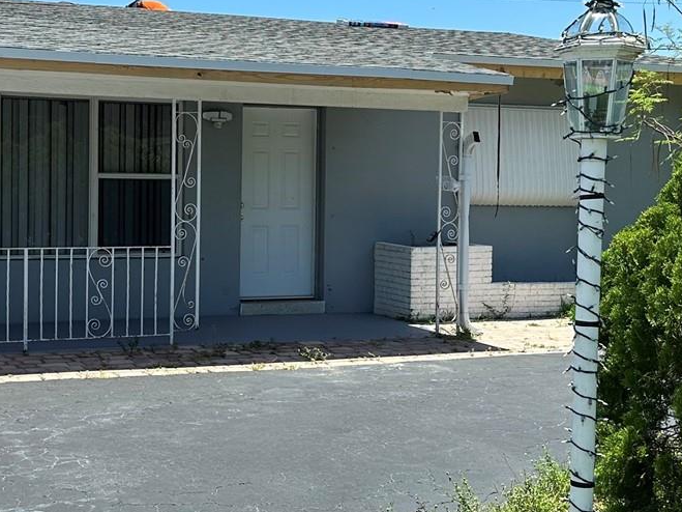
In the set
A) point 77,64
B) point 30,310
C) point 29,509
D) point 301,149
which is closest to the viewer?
point 29,509

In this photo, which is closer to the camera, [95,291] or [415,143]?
[95,291]

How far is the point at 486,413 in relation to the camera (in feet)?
24.3

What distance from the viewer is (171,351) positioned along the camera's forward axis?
8.95 metres

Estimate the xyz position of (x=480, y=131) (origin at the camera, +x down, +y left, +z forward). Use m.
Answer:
(-1.52, -1.66, 12.44)

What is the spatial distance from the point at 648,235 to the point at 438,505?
5.97ft

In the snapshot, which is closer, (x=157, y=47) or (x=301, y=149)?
(x=157, y=47)

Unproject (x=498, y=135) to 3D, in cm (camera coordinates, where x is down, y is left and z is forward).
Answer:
(-148, -189, 1257)

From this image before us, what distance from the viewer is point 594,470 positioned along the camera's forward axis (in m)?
3.83

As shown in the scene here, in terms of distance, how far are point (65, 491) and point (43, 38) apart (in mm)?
4919

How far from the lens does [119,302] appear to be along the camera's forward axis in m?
10.1

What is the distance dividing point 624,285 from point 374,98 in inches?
244

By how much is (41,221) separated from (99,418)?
3.57 meters

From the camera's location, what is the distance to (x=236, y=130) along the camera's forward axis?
10.9 meters

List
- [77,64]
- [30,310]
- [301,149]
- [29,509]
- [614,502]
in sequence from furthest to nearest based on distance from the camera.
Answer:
[301,149] > [30,310] > [77,64] > [29,509] > [614,502]

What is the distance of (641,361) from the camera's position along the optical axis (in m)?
4.07

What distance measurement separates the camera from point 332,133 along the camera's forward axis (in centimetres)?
1140

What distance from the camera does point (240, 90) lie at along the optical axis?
9.40 meters

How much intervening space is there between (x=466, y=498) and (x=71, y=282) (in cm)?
561

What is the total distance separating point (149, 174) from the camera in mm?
10105

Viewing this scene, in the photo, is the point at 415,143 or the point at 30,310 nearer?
the point at 30,310

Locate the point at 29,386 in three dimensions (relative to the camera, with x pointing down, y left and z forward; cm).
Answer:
(99, 239, 752)

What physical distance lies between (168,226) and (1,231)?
172 centimetres
